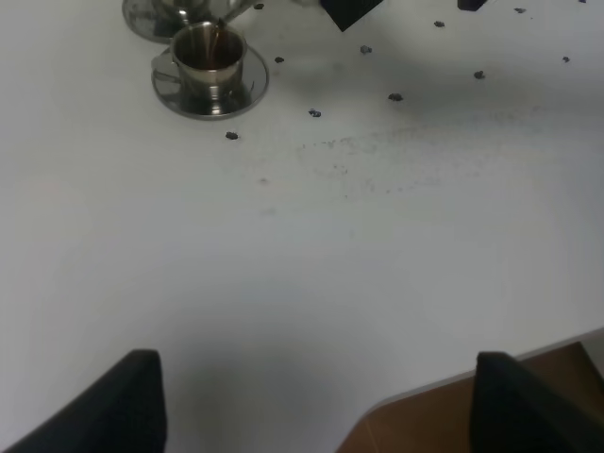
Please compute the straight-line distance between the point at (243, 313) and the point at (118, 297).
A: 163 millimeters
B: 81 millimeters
B
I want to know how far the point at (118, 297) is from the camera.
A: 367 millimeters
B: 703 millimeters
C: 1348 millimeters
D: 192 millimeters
A
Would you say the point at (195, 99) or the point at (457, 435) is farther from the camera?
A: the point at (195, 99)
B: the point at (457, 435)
A
